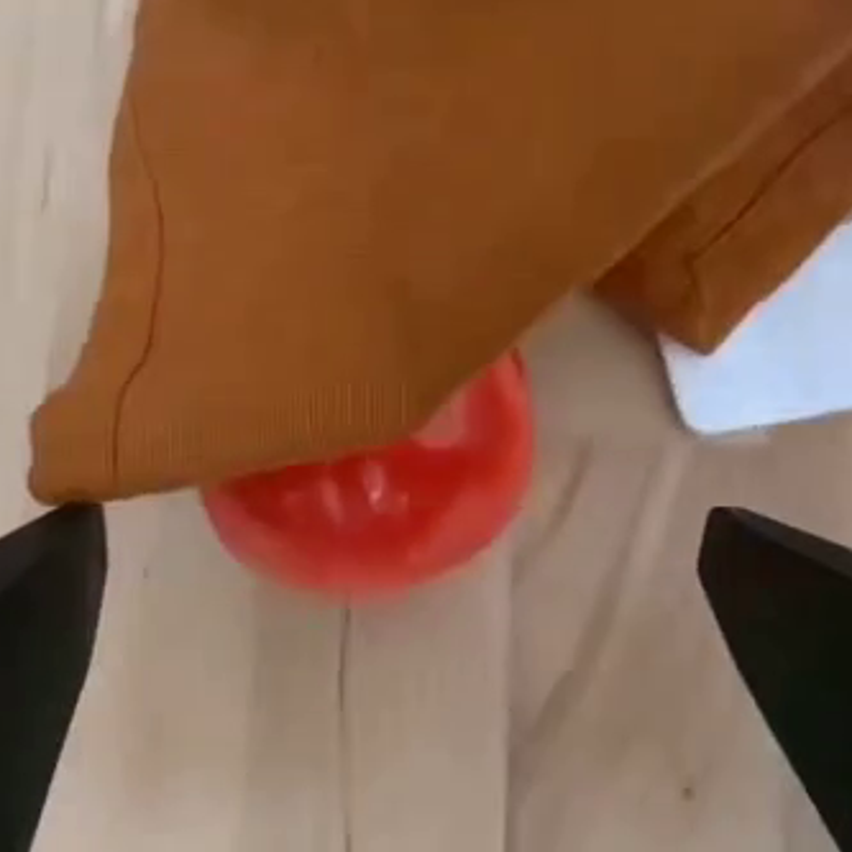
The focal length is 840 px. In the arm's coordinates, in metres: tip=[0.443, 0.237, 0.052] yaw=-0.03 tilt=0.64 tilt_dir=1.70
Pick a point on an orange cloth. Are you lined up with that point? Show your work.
Orange cloth: at (536, 142)
Spot straight below the gripper: (401, 544)
Offset right in the picture: about 0.015 m
Offset up in the picture: about 0.035 m
Picture right, in the arm's axes = (cos(yaw), sin(yaw)) = (cos(-0.03), sin(-0.03)) = (1.000, -0.030)
Picture up, in the arm's axes = (-sin(yaw), cos(yaw)) = (0.030, 1.000)
Move = offset right * picture right + offset up * picture up = 0.015 * (1.000, -0.030) + 0.035 * (0.030, 1.000) = (0.016, 0.035) m
New position = tip + move = (0.443, 0.237) + (0.016, 0.035) = (0.459, 0.272) m
Length of the move = sqrt(0.016^2 + 0.035^2) = 0.038 m
Lined up (within 0.02 m)? 0.038 >= 0.02, so no
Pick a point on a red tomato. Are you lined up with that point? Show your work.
Red tomato: at (379, 497)
Spot straight below the gripper: (401, 544)
Offset right in the picture: about -0.003 m
Offset up in the picture: about 0.006 m
Picture right, in the arm's axes = (cos(yaw), sin(yaw)) = (cos(-0.03), sin(-0.03)) = (1.000, -0.030)
Picture up, in the arm's axes = (-sin(yaw), cos(yaw)) = (0.030, 1.000)
Move = offset right * picture right + offset up * picture up = -0.003 * (1.000, -0.030) + 0.006 * (0.030, 1.000) = (-0.003, 0.006) m
New position = tip + move = (0.443, 0.237) + (-0.003, 0.006) = (0.440, 0.243) m
Length of the move = sqrt((-0.003)^2 + 0.006^2) = 0.007 m
Lined up (within 0.02 m)? 0.007 < 0.02, so yes
